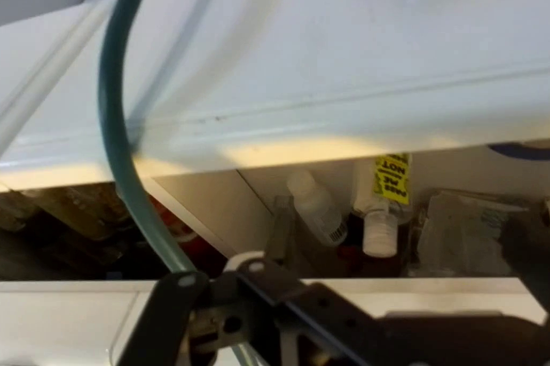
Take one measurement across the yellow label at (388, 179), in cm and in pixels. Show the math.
Physical size ≈ 2.7 cm
Edge pixels: (374, 179), (407, 179)
Size in pixels = 407 - 374 = 33 px
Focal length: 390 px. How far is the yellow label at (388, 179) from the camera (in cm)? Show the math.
Distance = focal length · physical size / size in pixels = 390 · 2.7 / 33 = 31.9 cm
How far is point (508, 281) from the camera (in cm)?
23.9
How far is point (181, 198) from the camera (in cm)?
29.6
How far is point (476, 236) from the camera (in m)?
0.330
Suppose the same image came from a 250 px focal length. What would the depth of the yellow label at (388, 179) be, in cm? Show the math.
Distance = focal length · physical size / size in pixels = 250 · 2.7 / 33 = 20.5 cm
